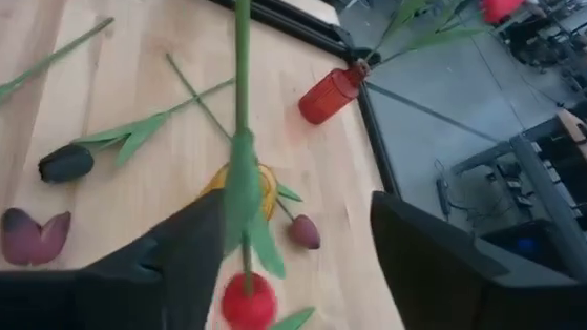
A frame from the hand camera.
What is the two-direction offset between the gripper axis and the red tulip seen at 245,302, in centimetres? 2.5 cm left, then 10.3 cm down.
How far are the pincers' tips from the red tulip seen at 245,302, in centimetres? About 12.1 cm.
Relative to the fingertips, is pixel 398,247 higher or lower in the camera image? Lower.
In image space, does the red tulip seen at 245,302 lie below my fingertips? Yes.
